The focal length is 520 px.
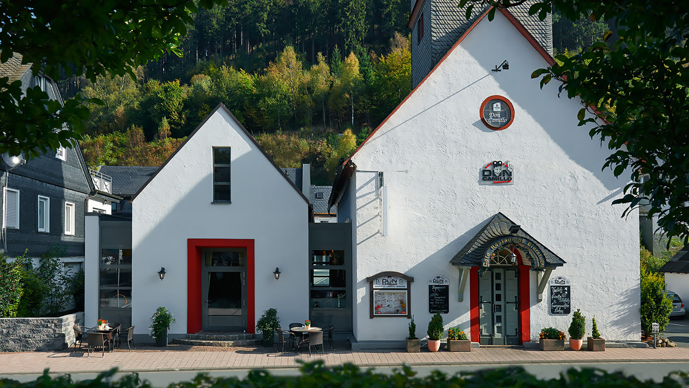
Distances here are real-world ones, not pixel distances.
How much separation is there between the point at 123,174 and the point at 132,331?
22228 mm

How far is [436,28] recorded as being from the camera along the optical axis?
55.9 feet

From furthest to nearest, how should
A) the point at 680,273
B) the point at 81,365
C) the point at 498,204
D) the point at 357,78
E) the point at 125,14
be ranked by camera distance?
the point at 357,78 > the point at 680,273 > the point at 498,204 > the point at 81,365 > the point at 125,14

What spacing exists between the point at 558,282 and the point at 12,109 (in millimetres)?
14238

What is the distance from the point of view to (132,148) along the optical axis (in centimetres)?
6041

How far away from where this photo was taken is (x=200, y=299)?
54.1 feet

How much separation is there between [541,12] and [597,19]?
0.98 meters

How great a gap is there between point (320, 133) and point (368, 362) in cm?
5069

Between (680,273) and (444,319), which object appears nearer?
(444,319)

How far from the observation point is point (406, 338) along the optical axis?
14.8 metres

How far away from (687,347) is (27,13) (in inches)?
702

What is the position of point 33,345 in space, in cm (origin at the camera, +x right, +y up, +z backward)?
(-883, -430, -1491)

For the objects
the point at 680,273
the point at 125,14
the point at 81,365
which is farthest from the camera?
the point at 680,273

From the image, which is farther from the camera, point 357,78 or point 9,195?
point 357,78

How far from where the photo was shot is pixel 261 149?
54.3ft

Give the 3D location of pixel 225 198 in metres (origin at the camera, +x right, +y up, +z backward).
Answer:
(-3.78, -0.13, -16.59)

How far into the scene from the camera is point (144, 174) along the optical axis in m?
35.6

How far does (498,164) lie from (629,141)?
9374 millimetres

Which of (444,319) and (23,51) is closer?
(23,51)

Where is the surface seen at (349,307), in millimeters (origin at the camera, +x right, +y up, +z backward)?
(163, -3550, -16391)

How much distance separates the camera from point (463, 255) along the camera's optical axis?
14.5 meters

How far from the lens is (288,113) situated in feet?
206

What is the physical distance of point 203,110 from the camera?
63.2 meters
